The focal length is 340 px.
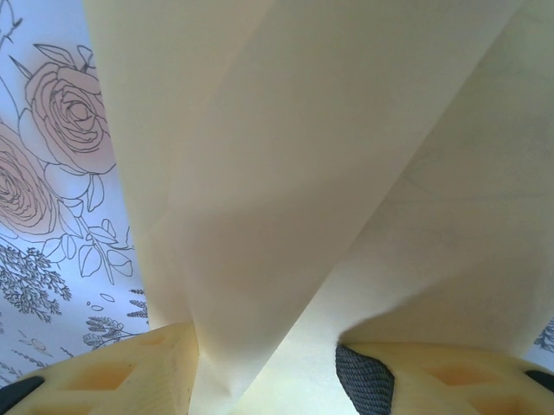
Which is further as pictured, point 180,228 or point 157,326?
point 157,326

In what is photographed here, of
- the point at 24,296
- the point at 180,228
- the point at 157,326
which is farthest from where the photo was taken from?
the point at 24,296

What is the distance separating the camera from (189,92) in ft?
0.207

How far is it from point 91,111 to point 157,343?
5.4 cm

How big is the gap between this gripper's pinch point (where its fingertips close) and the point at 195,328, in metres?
0.025

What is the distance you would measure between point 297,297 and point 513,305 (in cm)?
4.4

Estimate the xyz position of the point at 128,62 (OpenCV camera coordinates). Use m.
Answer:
(-0.029, -0.028, 0.064)

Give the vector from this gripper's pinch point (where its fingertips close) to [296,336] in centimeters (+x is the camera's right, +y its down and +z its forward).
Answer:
(0.3, -0.2, -0.5)

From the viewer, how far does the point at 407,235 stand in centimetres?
6.5

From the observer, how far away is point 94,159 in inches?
3.20

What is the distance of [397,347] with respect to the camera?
0.249 feet

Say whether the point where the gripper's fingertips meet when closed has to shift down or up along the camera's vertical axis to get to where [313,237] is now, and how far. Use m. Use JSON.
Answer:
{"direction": "up", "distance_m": 0.029}

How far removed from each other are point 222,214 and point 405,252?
3.9 cm

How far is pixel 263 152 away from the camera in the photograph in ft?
0.208

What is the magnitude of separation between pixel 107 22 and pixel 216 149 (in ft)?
0.100

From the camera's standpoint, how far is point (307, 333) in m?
0.087

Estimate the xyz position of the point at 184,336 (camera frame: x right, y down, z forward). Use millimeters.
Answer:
(-23, 31, 80)

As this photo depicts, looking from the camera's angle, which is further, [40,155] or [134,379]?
[40,155]

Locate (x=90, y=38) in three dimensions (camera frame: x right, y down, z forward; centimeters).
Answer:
(-3.7, -3.3, 6.5)

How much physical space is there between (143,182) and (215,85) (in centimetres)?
3.2

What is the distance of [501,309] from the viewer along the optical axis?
0.067 metres

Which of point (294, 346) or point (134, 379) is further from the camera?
point (294, 346)

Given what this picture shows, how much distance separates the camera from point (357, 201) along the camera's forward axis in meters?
0.064

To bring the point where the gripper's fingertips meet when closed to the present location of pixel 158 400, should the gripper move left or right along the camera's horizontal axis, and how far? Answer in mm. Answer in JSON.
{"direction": "left", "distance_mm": 24}

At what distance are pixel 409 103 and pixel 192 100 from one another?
0.126 feet

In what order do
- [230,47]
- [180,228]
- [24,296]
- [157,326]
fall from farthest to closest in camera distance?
[24,296] → [157,326] → [180,228] → [230,47]

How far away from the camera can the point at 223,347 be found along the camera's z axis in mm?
96
